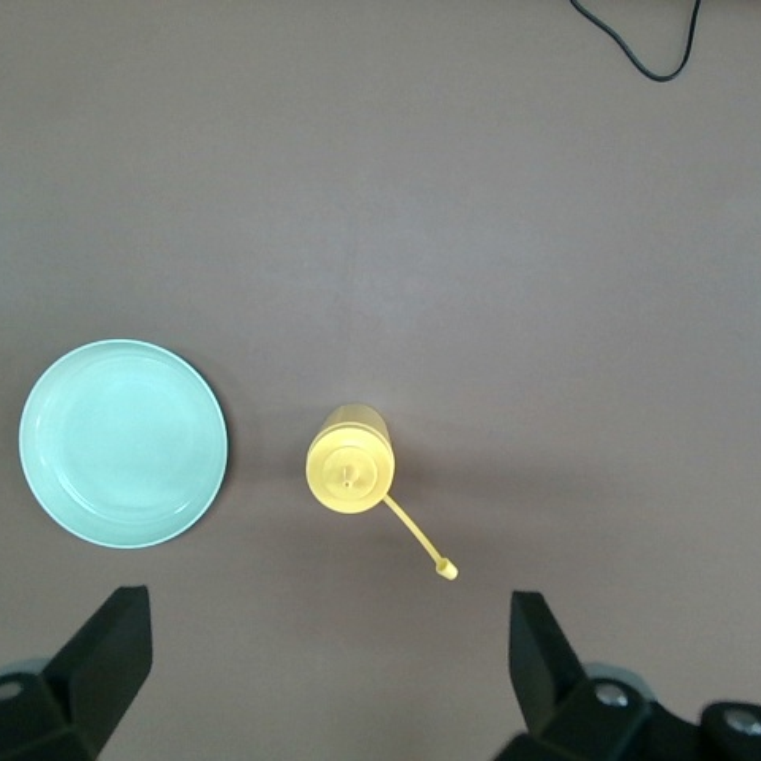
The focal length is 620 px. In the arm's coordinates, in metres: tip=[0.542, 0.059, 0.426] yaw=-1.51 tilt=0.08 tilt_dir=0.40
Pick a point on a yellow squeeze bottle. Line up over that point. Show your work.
Yellow squeeze bottle: pixel (349, 463)
Where the gripper would land: (368, 455)
Offset right in the picture ~ -0.012 m
Offset up in the picture ~ -0.005 m
Picture right, in the arm's axes = (cos(yaw), sin(yaw)) = (cos(-1.51), sin(-1.51)) = (0.061, -0.998)
Picture up, in the arm's axes = (-sin(yaw), cos(yaw)) = (0.998, 0.061)
Move = offset right * picture right + offset up * picture up = -0.012 * (0.061, -0.998) + (-0.005) * (0.998, 0.061) = (-0.006, 0.012) m
New position = tip + move = (0.542, 0.059) + (-0.006, 0.012) = (0.536, 0.071) m
Distance to move = sqrt((-0.006)**2 + 0.012**2) = 0.013 m
Lined up before moving (within 0.02 m)? 0.013 < 0.02, so yes
